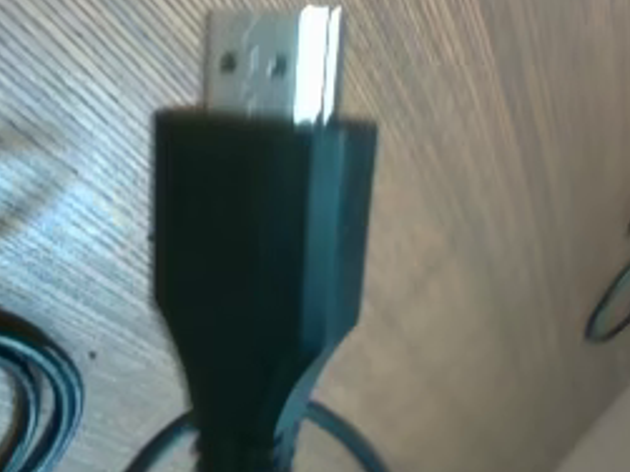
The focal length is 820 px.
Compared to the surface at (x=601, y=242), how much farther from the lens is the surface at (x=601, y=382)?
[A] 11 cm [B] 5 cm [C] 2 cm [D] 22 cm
D
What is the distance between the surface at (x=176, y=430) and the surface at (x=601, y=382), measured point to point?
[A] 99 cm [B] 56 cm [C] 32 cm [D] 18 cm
B
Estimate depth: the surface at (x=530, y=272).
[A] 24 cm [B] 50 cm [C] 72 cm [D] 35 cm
B
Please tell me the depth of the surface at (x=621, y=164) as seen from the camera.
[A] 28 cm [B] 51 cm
B
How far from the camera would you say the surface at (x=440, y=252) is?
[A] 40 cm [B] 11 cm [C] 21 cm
A
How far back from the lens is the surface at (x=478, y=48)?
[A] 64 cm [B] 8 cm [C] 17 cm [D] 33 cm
D
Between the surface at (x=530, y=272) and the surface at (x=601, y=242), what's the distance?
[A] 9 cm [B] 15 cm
A
